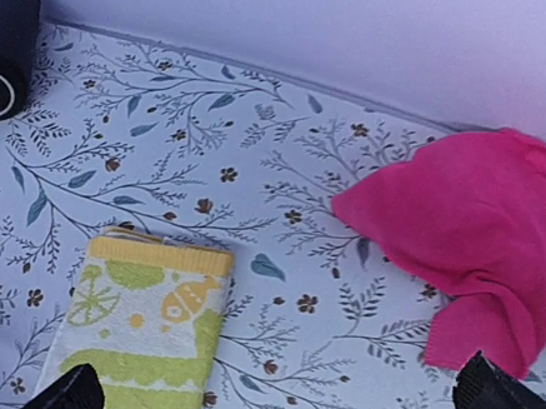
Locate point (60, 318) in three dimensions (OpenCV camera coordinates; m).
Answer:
(-0.178, 0.098, 0.322)

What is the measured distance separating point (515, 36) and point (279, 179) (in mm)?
266

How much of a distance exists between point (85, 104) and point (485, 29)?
42.5 centimetres

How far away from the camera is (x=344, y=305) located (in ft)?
1.123

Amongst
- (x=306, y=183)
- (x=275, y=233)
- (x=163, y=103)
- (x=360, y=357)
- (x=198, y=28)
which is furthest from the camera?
(x=198, y=28)

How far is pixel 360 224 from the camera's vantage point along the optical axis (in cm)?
36.2

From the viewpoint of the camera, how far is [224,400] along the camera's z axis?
0.300 m

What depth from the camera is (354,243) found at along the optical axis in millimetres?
371

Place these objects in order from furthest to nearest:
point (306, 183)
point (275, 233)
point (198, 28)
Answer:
point (198, 28) → point (306, 183) → point (275, 233)

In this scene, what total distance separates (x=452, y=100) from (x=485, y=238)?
6.63 inches

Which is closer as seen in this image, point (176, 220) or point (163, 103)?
point (176, 220)

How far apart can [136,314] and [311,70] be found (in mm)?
321

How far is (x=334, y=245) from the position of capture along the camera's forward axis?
1.212 feet

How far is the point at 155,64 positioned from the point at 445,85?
331 mm

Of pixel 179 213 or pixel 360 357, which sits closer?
pixel 360 357

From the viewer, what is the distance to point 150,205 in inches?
14.95

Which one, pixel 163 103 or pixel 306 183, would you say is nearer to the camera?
pixel 306 183

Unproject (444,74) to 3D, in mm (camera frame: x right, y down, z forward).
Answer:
(178, -133, 403)

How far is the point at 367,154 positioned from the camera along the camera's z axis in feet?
1.379

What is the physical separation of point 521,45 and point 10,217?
1.710 feet

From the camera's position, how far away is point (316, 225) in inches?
14.88

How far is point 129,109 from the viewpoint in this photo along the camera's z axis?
0.436 m

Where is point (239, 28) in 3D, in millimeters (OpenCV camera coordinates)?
(-39, -199, 452)
